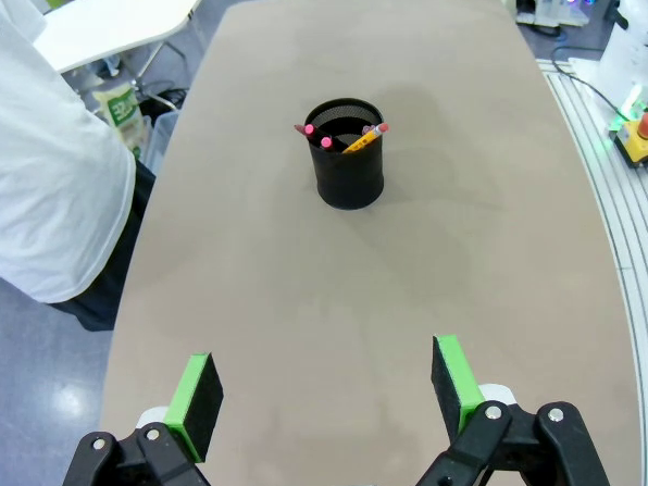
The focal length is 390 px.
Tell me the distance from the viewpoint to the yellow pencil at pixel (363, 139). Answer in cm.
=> Depth: 36.3 cm.
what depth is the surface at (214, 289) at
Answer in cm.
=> About 43.8 cm from the camera.
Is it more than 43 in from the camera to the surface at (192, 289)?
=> No.
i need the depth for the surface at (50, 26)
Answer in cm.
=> About 102.1 cm.
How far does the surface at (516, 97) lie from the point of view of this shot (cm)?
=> About 52.4 cm.
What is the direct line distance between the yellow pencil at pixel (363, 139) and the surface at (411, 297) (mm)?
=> About 169 mm apart.
